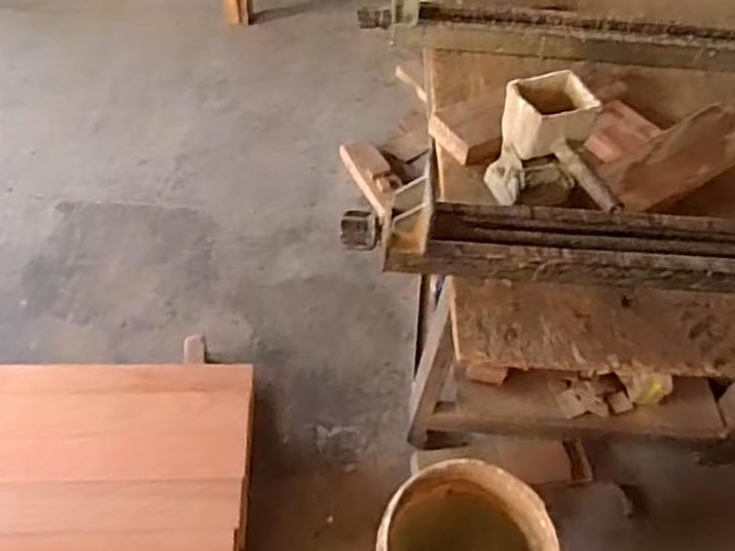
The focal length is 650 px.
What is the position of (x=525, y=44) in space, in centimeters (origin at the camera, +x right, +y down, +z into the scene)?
(29.9, -43.6, 120.5)

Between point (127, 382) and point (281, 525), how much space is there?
0.464 m

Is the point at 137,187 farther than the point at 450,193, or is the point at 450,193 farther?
the point at 137,187

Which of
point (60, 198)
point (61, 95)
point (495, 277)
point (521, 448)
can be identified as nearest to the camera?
point (495, 277)

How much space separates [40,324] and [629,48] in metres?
1.553

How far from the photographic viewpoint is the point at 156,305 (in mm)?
1773

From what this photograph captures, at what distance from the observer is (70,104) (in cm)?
214.9

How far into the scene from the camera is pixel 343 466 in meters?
1.534

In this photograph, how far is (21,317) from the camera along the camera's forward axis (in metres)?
1.736

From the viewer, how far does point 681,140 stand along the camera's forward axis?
3.411 feet

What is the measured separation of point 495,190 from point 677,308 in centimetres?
30.4

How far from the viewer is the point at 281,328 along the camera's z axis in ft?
5.839

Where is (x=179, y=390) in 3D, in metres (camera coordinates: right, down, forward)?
(-0.389, 0.234, 1.375)

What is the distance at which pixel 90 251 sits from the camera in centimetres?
182.5

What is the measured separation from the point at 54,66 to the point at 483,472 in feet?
6.523

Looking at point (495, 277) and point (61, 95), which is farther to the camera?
point (61, 95)

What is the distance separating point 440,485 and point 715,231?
666 mm

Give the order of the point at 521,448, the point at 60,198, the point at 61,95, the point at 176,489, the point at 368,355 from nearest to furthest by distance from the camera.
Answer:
the point at 176,489, the point at 521,448, the point at 368,355, the point at 60,198, the point at 61,95

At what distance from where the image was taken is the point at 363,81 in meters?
2.308

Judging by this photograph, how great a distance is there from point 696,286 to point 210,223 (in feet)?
4.544

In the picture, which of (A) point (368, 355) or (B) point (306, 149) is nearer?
(A) point (368, 355)

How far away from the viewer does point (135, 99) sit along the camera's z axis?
2190 millimetres

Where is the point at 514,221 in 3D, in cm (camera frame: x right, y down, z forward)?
(20.8, -7.8, 92.3)
